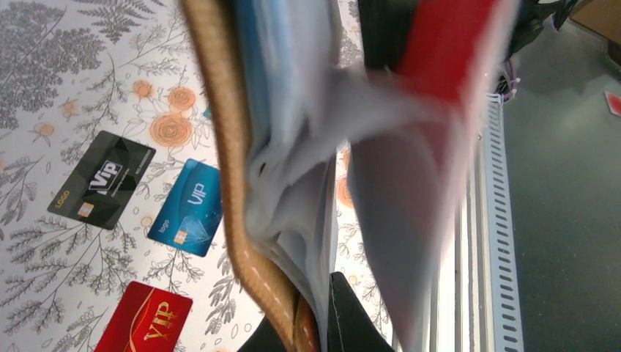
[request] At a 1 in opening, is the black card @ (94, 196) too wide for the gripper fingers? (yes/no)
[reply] Yes.
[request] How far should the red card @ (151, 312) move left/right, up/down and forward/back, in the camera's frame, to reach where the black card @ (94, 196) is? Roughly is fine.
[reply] Left 2 in, then up 4 in, then forward 1 in.
